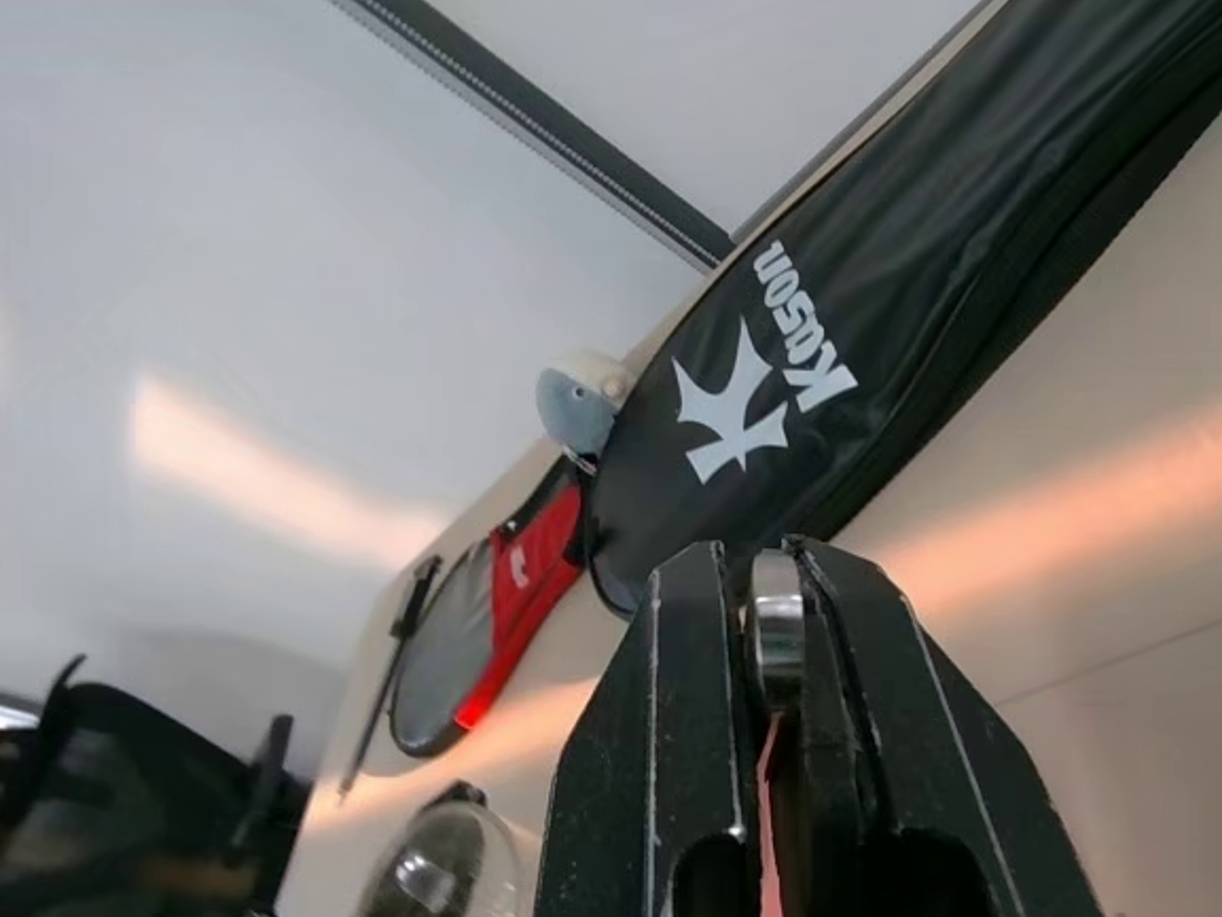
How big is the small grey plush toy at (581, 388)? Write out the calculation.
Physical size: about 6.5 cm
Edges: (558, 441), (597, 355)
Apparent size = sqrt((597 - 558)^2 + (441 - 355)^2) = 94 px
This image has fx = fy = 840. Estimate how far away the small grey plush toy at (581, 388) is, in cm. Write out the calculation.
Distance = focal length * physical size / apparent size = 840 * 6.5 / 94 = 58.1 cm
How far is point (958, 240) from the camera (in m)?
0.322
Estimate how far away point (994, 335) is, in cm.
32.4
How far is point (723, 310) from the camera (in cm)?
49.3
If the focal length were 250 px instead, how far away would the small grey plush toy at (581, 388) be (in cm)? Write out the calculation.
Distance = focal length * physical size / apparent size = 250 * 6.5 / 94 = 17.3 cm
